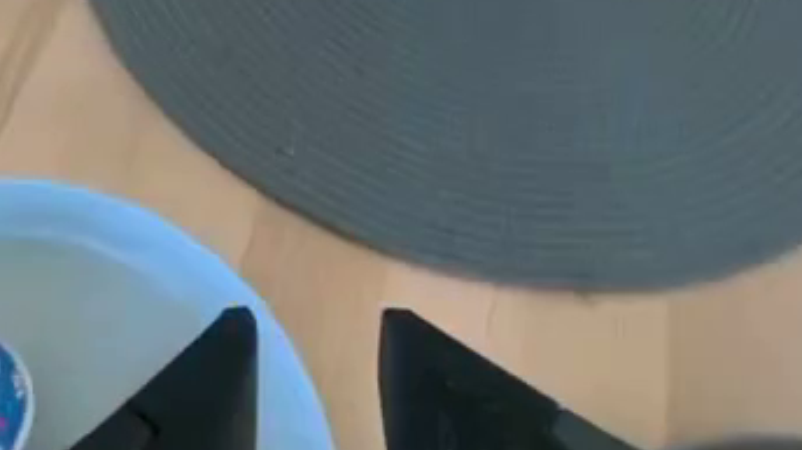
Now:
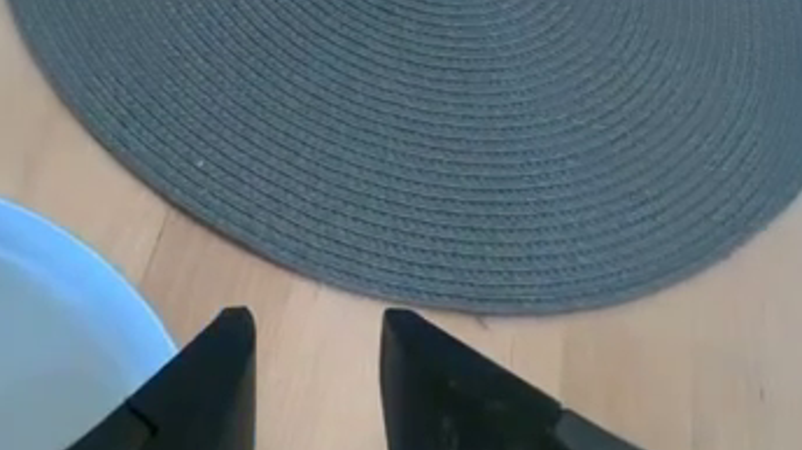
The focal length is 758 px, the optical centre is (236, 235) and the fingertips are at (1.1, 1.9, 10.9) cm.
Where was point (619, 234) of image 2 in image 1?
[723, 205]
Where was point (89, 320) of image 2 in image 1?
[191, 306]
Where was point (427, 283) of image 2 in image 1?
[526, 261]
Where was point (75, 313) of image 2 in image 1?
[177, 300]
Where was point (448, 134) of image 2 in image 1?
[539, 111]
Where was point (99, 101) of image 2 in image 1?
[186, 96]
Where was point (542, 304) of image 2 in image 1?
[646, 278]
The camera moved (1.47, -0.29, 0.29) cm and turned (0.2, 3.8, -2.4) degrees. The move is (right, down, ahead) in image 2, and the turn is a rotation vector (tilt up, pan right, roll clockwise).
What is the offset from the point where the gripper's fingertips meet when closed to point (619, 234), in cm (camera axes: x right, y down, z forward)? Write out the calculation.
Match in image 1: (723, 205)
Lens distortion: small
With the camera's turn undone = (723, 205) rotated by (-0.2, -3.8, 2.4) degrees = (655, 227)
Disparity in x = 655 - 619 = 36 px
Pixels from centre = 655 - 236 = 419 px
Depth = (focal length * move right - pixels from centre * move ahead) / disparity = (758 * 1.47 - 419 * 0.29) / 36 = (1114.26 - 121.51) / 36 = 992.75 / 36 = 27.6 cm
Right of the camera ≈ 14.1 cm
Down from the camera ≈ 0.0 cm
From the fingertips = (right, down, depth) - fingertips = (14.1, 0.0, 27.6) - (1.1, 1.9, 10.9) = (13.0, -1.9, 16.7) cm
Between the fingers? no
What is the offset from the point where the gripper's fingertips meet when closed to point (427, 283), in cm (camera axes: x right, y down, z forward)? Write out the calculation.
Match in image 1: (526, 261)
Lens distortion: small
With the camera's turn undone = (526, 261) rotated by (-0.2, -3.8, 2.4) degrees = (468, 274)
Disparity in x = 468 - 427 = 41 px
Pixels from centre = 468 - 236 = 232 px
Depth = (focal length * move right - pixels from centre * move ahead) / disparity = (758 * 1.47 - 232 * 0.29) / 41 = (1114.26 - 67.28) / 41 = 1046.98 / 41 = 25.5 cm
Right of the camera = (x - centre x) * depth / focal length = (427 - 236) * 25.5 / 758 = 6.4 cm
Down from the camera = (y - centre y) * depth / focal length = (283 - 235) * 25.5 / 758 = 1.6 cm
From the fingertips = (right, down, depth) - fingertips = (6.4, 1.6, 25.5) - (1.1, 1.9, 10.9) = (5.3, -0.3, 14.6) cm
Between the fingers? no
